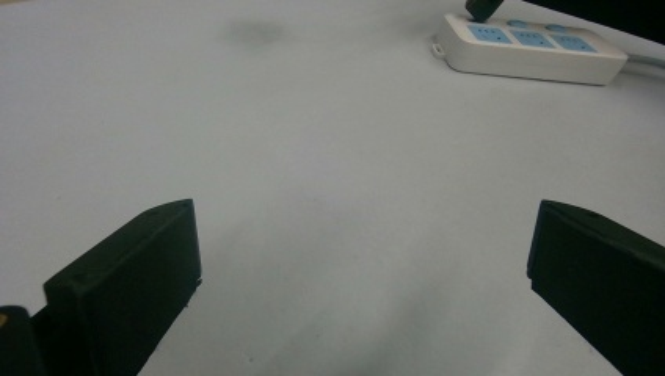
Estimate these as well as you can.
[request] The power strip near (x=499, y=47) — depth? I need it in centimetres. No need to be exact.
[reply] ~30 cm
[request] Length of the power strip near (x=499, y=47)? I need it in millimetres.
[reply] ~174 mm
